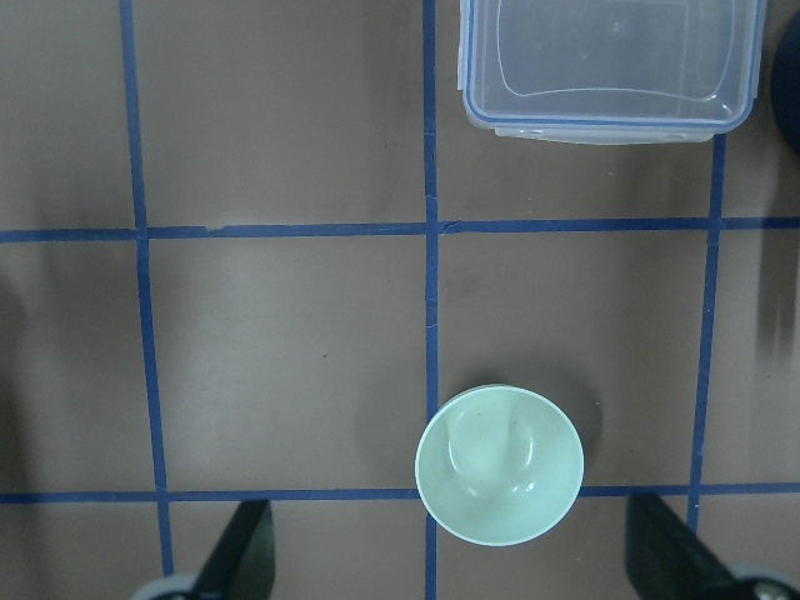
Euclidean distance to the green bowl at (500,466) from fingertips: 37.6 centimeters
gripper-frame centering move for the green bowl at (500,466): 7.4 centimeters right; 12.9 centimeters down
